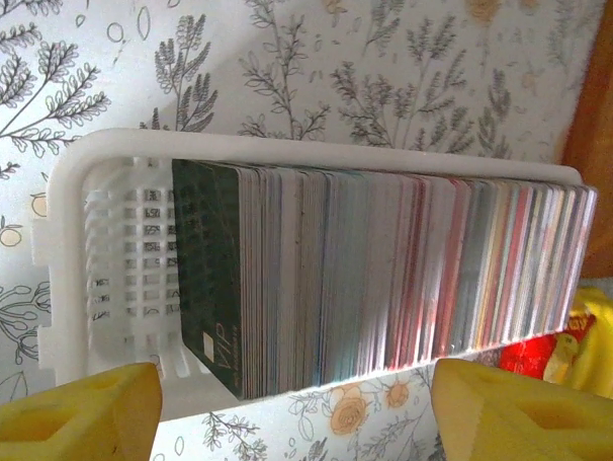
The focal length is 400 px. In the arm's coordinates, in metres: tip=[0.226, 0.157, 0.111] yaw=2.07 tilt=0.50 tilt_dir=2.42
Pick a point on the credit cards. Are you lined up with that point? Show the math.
Credit cards: at (371, 279)
Going straight down, the gripper lands at: (233, 303)
Error right in the image: about 0.056 m
Error up in the image: about -0.002 m
Image right, in the arm's axes = (cos(yaw), sin(yaw)) = (cos(2.07), sin(2.07)) = (-0.479, 0.878)
Image up, in the arm's axes = (-sin(yaw), cos(yaw)) = (-0.878, -0.479)
Move = error right * image right + error up * image up = 0.056 * (-0.479, 0.878) + (-0.002) * (-0.878, -0.479) = (-0.025, 0.050) m
Target = tip + move = (0.226, 0.157) + (-0.025, 0.050) = (0.201, 0.207) m
Length of the move = sqrt((-0.025)^2 + 0.050^2) = 0.056 m
Lined up (within 0.02 m)? 0.056 >= 0.02, so no
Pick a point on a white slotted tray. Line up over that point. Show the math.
White slotted tray: at (67, 249)
Going straight down, the gripper lands at: (233, 303)
Error right in the image: about -0.046 m
Error up in the image: about 0.022 m
Image right, in the arm's axes = (cos(yaw), sin(yaw)) = (cos(2.07), sin(2.07)) = (-0.479, 0.878)
Image up, in the arm's axes = (-sin(yaw), cos(yaw)) = (-0.878, -0.479)
Move = error right * image right + error up * image up = -0.046 * (-0.479, 0.878) + 0.022 * (-0.878, -0.479) = (0.003, -0.051) m
Target = tip + move = (0.226, 0.157) + (0.003, -0.051) = (0.229, 0.106) m
Length of the move = sqrt(0.003^2 + (-0.051)^2) = 0.051 m
Already lined up (within 0.02 m)? 0.051 >= 0.02, so no
